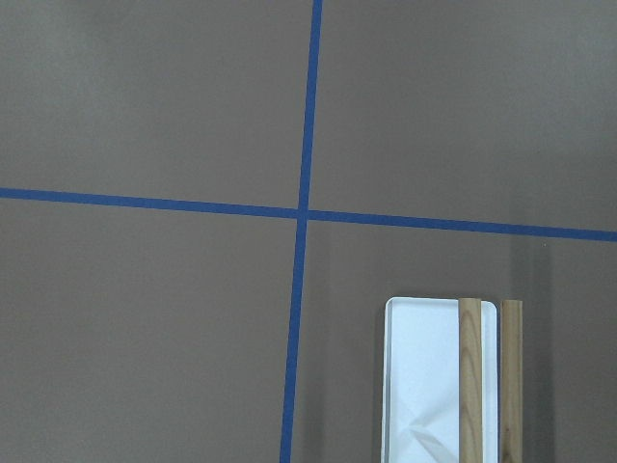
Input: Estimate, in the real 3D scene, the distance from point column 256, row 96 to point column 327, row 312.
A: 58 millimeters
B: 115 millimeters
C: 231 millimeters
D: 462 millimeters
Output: C: 231 millimeters
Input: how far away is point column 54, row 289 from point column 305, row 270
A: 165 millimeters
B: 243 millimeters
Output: B: 243 millimeters
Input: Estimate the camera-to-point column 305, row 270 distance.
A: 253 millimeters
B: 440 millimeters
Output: B: 440 millimeters
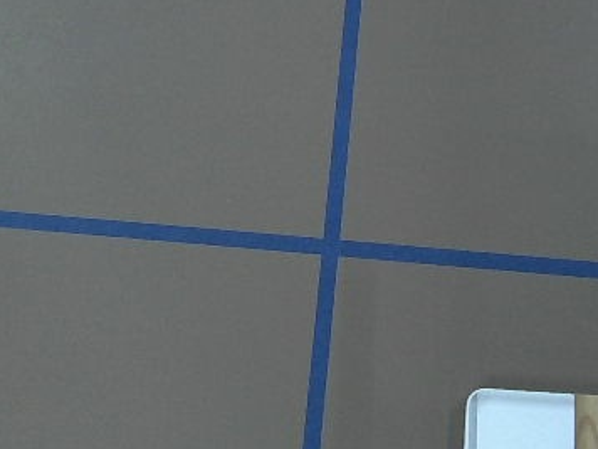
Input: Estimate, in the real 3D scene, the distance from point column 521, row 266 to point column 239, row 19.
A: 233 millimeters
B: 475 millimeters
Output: A: 233 millimeters
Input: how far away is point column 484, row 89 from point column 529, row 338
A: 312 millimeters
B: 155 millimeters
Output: B: 155 millimeters
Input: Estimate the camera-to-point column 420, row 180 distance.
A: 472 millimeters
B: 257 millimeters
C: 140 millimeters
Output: A: 472 millimeters
